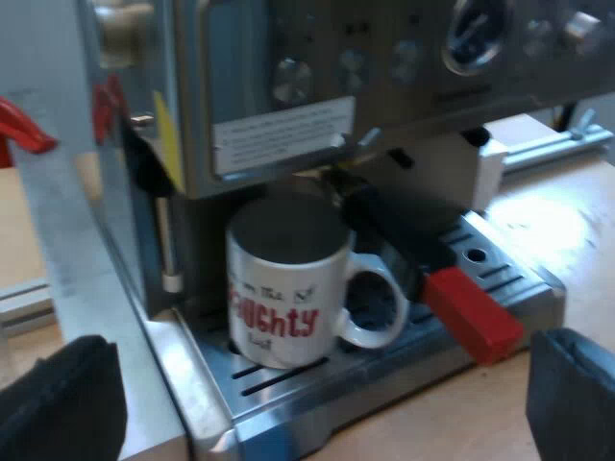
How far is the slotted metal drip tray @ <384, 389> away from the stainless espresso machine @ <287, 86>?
About 245 millimeters.
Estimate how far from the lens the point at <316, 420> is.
About 389 millimeters.
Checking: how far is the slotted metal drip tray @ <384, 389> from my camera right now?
About 416 millimeters.
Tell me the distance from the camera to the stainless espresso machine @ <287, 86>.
About 252 millimeters.
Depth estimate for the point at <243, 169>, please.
About 264 millimeters.
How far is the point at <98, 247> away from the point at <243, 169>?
About 281 millimeters.
